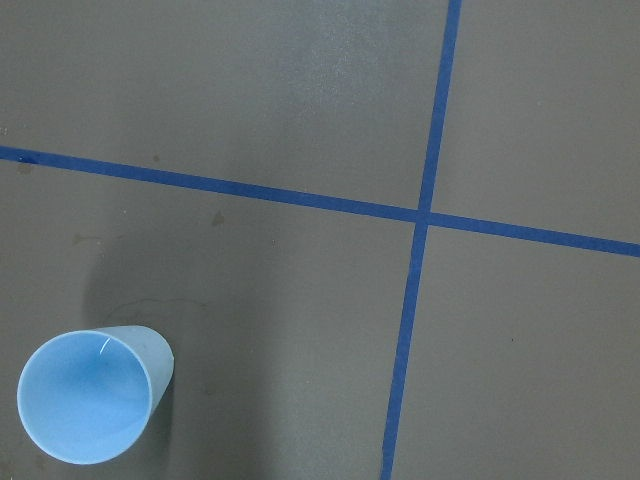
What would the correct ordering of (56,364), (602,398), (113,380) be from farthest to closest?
(602,398)
(113,380)
(56,364)

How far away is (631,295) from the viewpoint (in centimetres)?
35.7

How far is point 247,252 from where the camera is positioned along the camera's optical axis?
34.8 cm

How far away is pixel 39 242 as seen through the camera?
13.51 inches

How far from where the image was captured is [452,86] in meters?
0.355

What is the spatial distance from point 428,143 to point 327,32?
0.377 ft

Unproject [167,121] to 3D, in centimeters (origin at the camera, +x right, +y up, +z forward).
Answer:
(-11.5, 8.8, 34.8)

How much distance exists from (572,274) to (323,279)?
192 millimetres

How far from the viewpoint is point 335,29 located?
35.3 centimetres

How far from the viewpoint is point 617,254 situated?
1.172 feet

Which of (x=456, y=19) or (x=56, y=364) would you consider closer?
(x=56, y=364)

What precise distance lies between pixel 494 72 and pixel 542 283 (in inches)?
6.58

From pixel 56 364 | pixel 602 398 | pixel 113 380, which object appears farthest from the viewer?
pixel 602 398

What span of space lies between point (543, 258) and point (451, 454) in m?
0.165

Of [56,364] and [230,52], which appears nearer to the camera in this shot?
[56,364]

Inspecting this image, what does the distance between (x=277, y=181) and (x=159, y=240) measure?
3.89 inches

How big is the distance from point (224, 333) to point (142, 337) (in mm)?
63

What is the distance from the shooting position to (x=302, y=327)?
1.142 ft

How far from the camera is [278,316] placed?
0.348 metres

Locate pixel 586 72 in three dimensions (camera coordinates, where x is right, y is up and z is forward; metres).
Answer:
(0.208, 0.129, 0.359)

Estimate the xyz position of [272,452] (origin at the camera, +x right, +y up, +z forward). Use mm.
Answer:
(-36, -161, 345)

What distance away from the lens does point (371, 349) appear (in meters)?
0.349
